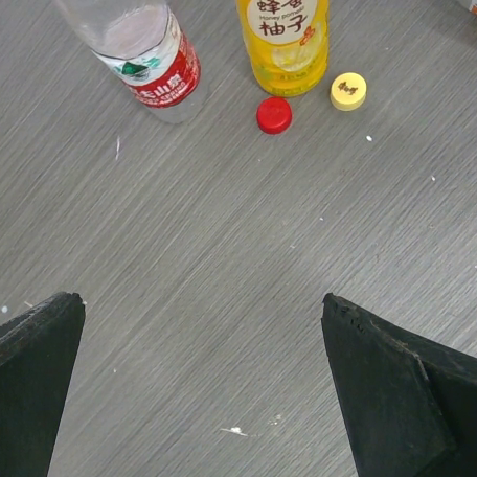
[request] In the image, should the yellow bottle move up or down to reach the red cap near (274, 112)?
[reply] down
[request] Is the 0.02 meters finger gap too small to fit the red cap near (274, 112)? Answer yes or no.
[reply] Yes
